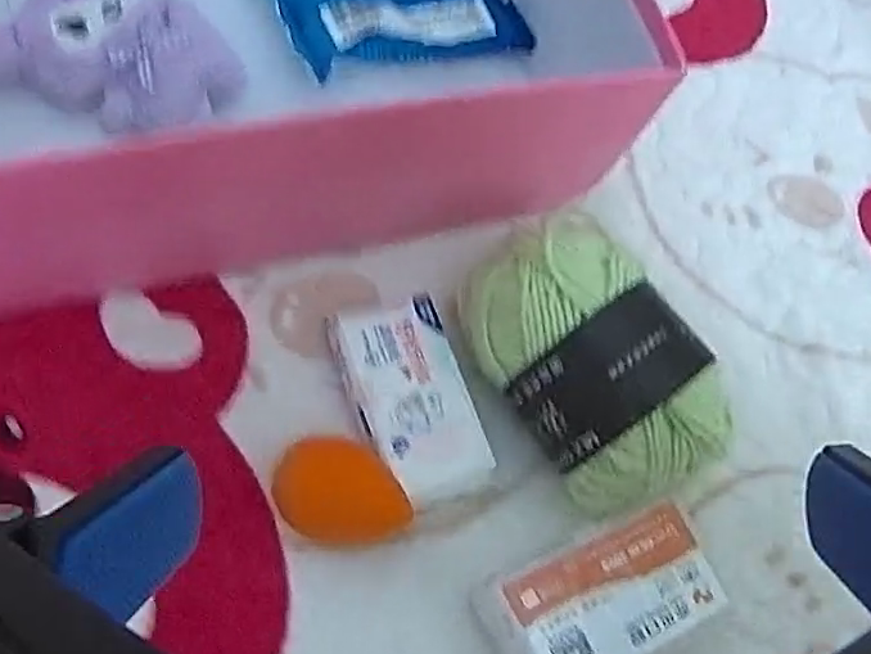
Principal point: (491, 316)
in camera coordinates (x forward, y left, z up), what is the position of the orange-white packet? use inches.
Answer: (13.2, -1.7, -5.4)
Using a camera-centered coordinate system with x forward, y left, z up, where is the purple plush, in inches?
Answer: (14.7, 6.3, 3.1)
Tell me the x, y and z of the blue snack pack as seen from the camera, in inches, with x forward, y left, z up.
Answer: (17.2, 1.9, 3.9)
